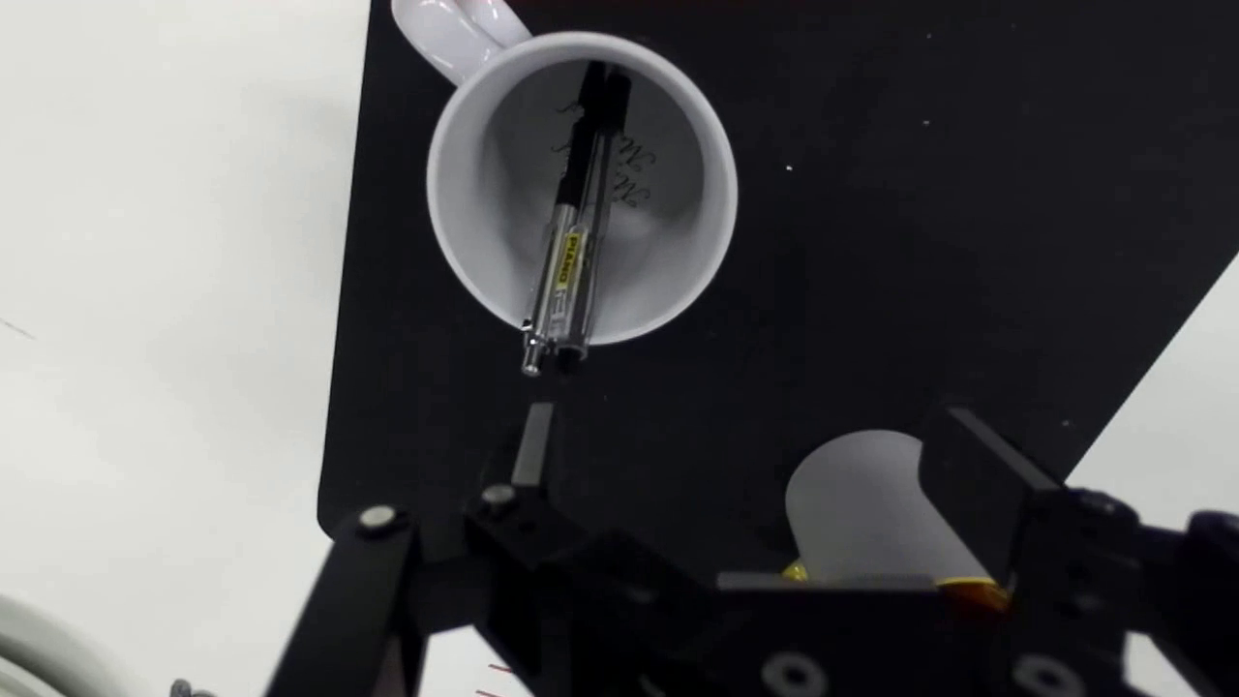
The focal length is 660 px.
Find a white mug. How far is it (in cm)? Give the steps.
Pixel: (514, 71)
Endpoints: (427, 185), (724, 131)
Size in pixels = sqrt((724 - 427)**2 + (185 - 131)**2) = 302 px
Actual size ~ 8.3 cm
Depth = focal length * actual size / size in pixels = 660 * 8.3 / 302 = 18.1 cm
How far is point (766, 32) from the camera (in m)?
0.255
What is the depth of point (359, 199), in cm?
29.5
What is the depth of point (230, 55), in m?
0.272
